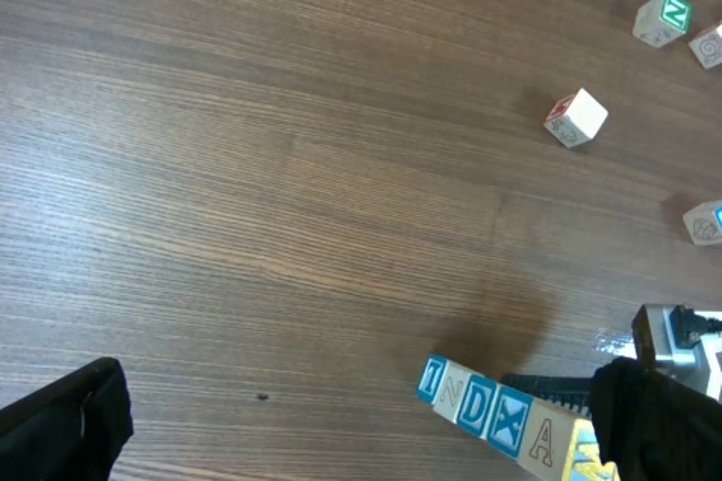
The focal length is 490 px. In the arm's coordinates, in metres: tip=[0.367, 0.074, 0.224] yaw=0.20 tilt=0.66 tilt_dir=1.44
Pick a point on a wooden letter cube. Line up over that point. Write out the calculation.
Wooden letter cube: pixel (577, 115)
Going straight down, the gripper lands at: (276, 318)
Error right in the image ≈ 0.217 m
Error up in the image ≈ 0.150 m
Image right, in the arm's axes = (cos(yaw), sin(yaw)) = (cos(0.20), sin(0.20)) = (0.980, 0.199)
Image up, in the arm's axes = (-sin(yaw), cos(yaw)) = (-0.199, 0.980)
Move = error right * image right + error up * image up = 0.217 * (0.980, 0.199) + 0.150 * (-0.199, 0.980) = (0.183, 0.190) m
New position = tip + move = (0.367, 0.074) + (0.183, 0.190) = (0.550, 0.264) m
Length of the move = sqrt(0.183^2 + 0.190^2) = 0.264 m
Already lined up (within 0.02 m)? 0.264 >= 0.02, so no
